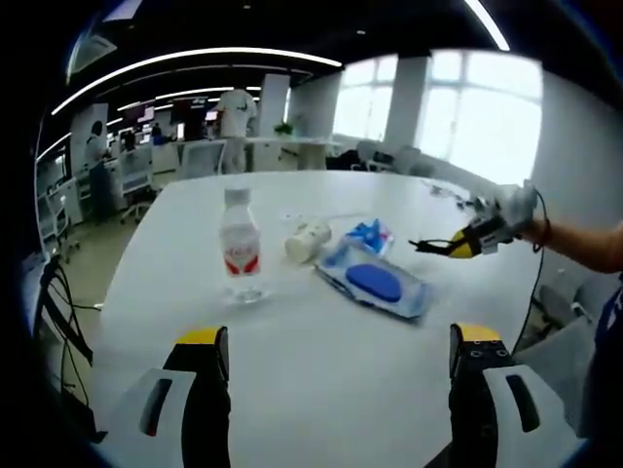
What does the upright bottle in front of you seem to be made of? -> It seems to be made of clear plastic.
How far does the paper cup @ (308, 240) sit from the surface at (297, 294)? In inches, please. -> 4.2 inches
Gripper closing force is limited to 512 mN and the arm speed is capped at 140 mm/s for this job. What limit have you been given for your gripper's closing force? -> The gripper's closing force is limited to 512 mN.
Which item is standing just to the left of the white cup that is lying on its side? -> The bottle with the red and white label is standing just to the left of the cup.
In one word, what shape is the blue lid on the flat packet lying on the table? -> Oval
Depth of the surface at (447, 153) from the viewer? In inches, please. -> 87.1 inches
